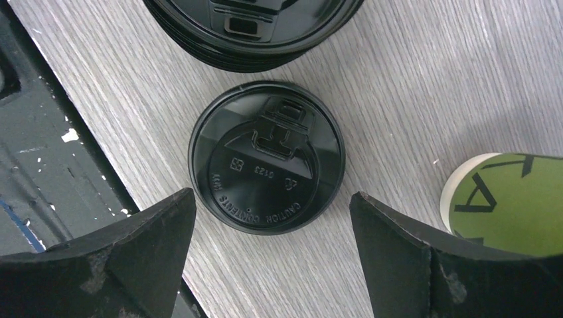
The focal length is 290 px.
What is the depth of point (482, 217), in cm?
13.6
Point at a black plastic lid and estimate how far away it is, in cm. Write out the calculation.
Position in the image: (266, 156)
Edges: (188, 158), (344, 158)
Apparent span = 344 − 188 = 156 px
Real span ≈ 8.4 cm
Distance from the camera = focal length × real span / apparent span = 290 × 8.4 / 156 = 15.6 cm
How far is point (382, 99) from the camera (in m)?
0.16
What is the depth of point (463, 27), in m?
0.16
